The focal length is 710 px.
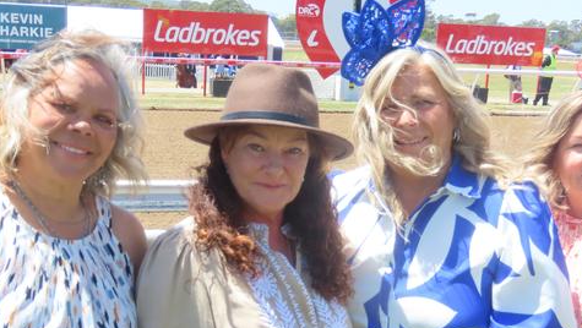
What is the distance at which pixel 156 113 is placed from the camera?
11.8 metres

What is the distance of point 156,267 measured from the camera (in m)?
1.85

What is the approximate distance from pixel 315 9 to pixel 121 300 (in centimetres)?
1010

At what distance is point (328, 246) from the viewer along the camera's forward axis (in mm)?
2077

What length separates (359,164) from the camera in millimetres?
2418

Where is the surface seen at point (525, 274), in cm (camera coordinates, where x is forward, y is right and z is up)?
(197, 65, -31)

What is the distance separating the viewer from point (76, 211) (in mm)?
1979

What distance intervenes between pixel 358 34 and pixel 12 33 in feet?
55.2

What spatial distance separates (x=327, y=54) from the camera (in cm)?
1308

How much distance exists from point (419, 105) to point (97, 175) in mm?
996

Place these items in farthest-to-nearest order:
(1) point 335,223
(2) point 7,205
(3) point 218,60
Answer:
(3) point 218,60 > (1) point 335,223 > (2) point 7,205

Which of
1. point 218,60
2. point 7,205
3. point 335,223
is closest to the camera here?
point 7,205

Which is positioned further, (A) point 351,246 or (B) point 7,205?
(A) point 351,246

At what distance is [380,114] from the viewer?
2251 mm

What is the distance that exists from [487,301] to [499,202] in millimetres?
292

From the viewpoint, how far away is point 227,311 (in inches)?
70.2

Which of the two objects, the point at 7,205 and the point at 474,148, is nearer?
the point at 7,205

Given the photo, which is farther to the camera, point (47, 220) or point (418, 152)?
point (418, 152)

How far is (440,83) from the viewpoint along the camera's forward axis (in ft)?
7.24

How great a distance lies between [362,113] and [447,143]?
29cm

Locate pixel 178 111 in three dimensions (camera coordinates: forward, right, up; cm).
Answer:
(1211, -191, 88)

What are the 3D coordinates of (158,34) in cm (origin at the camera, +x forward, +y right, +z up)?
(1597, -296, 290)

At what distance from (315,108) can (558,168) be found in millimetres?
948
